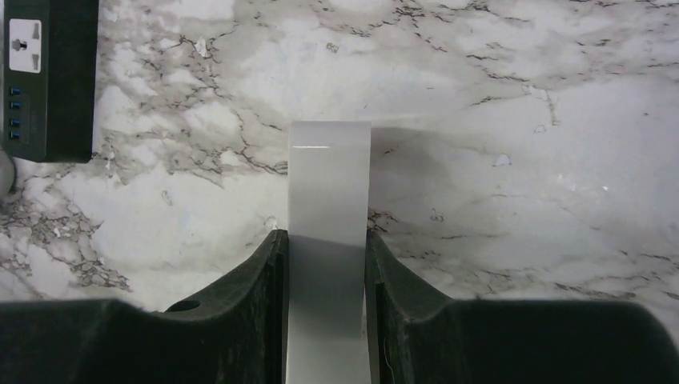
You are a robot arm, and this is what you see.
Say how far the surface at (415, 194) is from the black power strip @ (49, 80). In meters, please. Just the number.
=> 0.252
Which object has the greater depth, the black power strip @ (49, 80) or the white socket strip @ (330, 184)?
=> black power strip
Please determine whether the surface at (263, 37) is closer to the camera than the surface at (339, 294). True or false?
=> false
What's the distance to the surface at (556, 265) from the camera position? In meters, please. Just the number.
=> 0.161
How far away does the surface at (367, 58) sit from the point where this was shot? In meters, please. Just the number.
=> 0.183
nearer the camera? the surface at (567, 207) or the surface at (114, 91)
=> surface at (567, 207)
Depth estimate for the surface at (415, 194), please. In meters, please. Just the number.
=> 0.180
Give me the direct distance from the surface at (567, 207) to the surface at (263, 37). In meters, please. Just the number.
=> 0.185
